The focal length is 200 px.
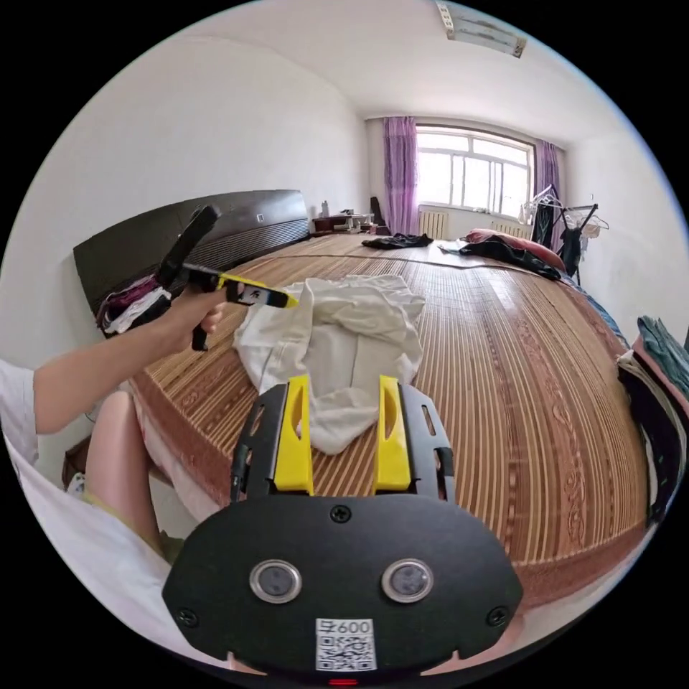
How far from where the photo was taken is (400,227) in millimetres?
4355

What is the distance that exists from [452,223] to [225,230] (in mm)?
4899

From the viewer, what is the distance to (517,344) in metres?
0.424

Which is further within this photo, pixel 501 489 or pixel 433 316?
pixel 433 316

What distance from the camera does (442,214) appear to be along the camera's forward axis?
12.824ft

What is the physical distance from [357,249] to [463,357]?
4.096ft

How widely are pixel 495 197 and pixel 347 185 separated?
11.718 feet

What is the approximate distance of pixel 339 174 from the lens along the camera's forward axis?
2924 millimetres

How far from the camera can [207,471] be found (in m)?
0.273

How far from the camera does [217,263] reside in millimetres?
1527

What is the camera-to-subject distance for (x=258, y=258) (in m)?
1.857

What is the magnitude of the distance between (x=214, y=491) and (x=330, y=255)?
1.362m

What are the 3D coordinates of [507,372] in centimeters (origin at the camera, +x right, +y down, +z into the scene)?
(36.4, 4.7, 36.3)

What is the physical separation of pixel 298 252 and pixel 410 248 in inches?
35.59

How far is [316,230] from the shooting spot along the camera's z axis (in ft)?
9.069

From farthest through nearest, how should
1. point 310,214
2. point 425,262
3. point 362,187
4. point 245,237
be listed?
1. point 362,187
2. point 310,214
3. point 245,237
4. point 425,262

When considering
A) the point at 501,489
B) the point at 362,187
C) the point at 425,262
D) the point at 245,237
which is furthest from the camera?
the point at 362,187

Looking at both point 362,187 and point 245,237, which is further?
point 362,187

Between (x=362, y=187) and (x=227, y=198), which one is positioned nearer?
(x=227, y=198)

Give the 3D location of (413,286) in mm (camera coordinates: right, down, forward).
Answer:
(286, -272, 788)

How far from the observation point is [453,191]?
3541 mm

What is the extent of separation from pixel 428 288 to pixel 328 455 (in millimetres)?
727

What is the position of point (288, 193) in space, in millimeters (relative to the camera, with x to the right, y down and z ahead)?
(-712, -1998, 2043)
